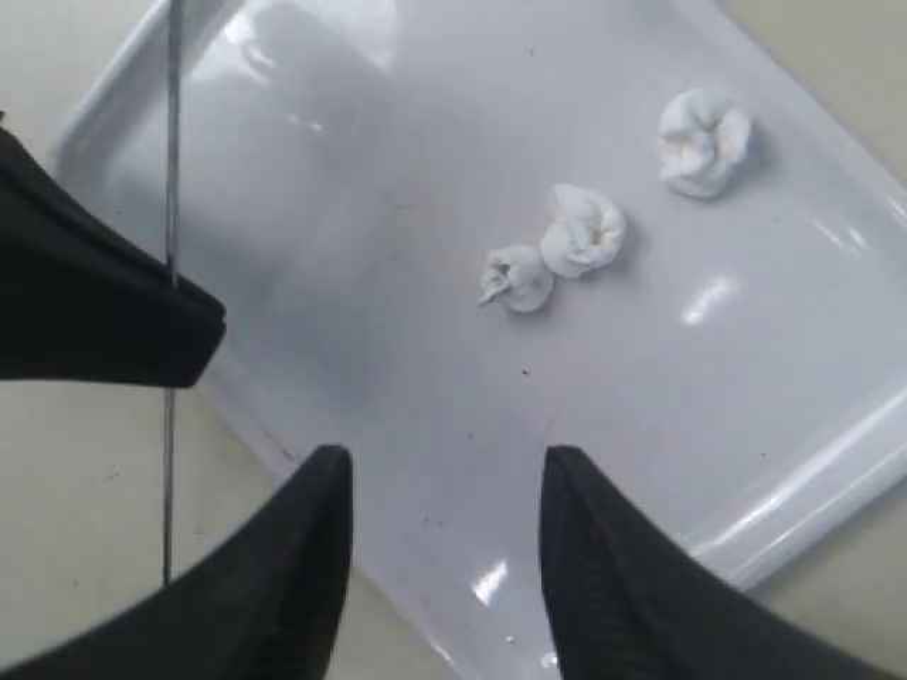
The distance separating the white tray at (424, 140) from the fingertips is 5 inches.
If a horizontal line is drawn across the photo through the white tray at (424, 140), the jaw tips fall below it.
